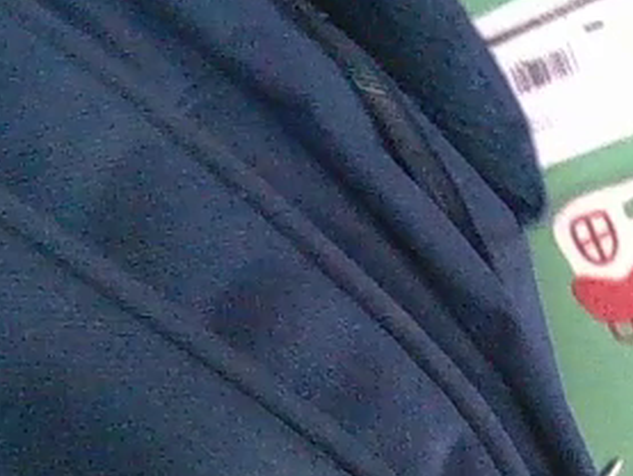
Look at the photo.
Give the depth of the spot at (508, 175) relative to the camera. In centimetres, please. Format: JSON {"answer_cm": 19.5}
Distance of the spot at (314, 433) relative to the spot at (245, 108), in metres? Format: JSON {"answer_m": 0.064}
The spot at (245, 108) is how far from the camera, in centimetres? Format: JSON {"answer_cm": 15.7}
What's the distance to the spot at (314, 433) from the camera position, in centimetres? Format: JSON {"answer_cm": 11.5}
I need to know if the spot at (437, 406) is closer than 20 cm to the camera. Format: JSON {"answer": true}
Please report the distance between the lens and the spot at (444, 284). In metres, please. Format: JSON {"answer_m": 0.159}
